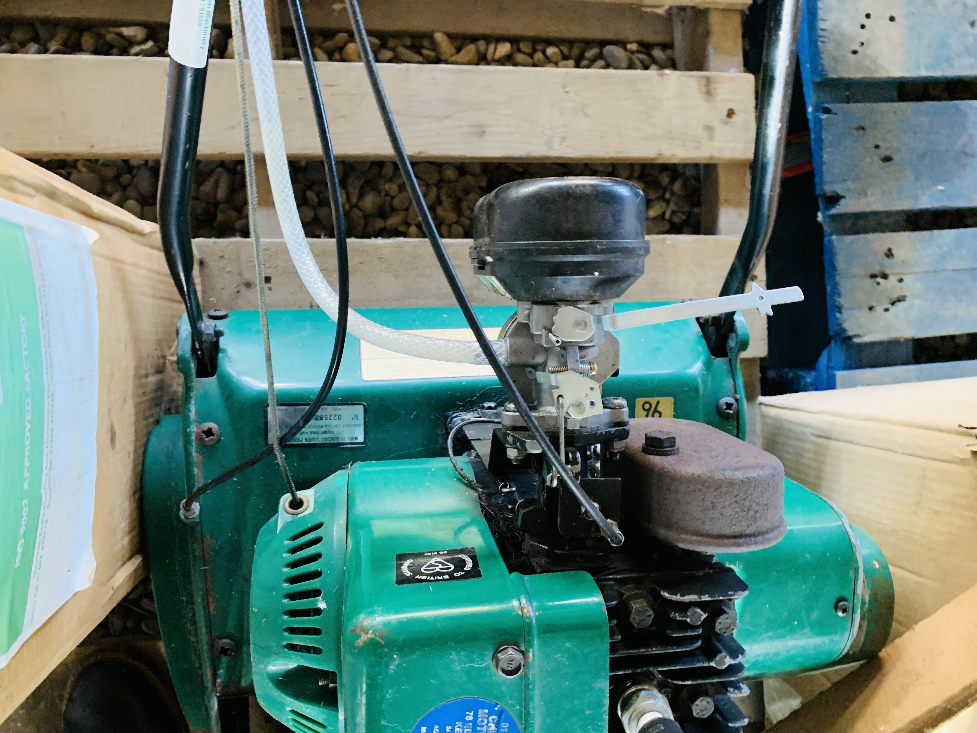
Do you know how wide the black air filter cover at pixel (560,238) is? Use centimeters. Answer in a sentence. The estimated width of the black air filter cover at pixel (560,238) is 10.0 cm.
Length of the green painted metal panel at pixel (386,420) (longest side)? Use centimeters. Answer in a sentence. From one end to the other, the green painted metal panel at pixel (386,420) is roughly 44.2 cm.
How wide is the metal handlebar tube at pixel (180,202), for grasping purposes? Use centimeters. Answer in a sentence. A gripper closing on the metal handlebar tube at pixel (180,202) needs an opening of about 2.2 cm.
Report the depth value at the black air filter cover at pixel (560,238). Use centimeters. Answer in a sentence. In this image, the depth of the black air filter cover at pixel (560,238) is roughly 41.5 cm.
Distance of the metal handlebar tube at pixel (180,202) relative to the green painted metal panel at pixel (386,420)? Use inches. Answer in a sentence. Going straight from the green painted metal panel at pixel (386,420) to the metal handlebar tube at pixel (180,202) covers 9.1 in.
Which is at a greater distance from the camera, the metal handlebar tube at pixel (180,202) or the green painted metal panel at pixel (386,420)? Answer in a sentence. In terms of distance to the camera, between the metal handlebar tube at pixel (180,202) and the green painted metal panel at pixel (386,420) the larger belongs to the green painted metal panel.
